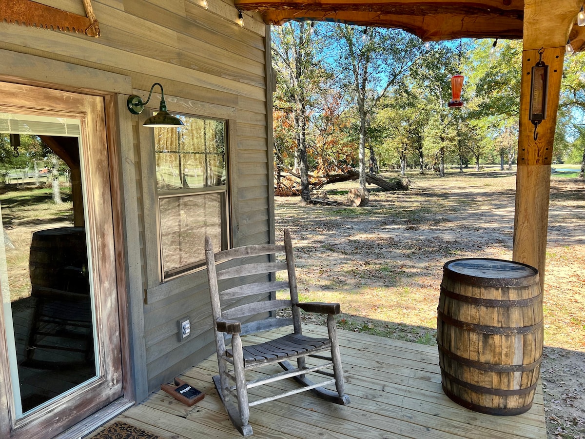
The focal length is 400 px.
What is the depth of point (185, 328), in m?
2.770
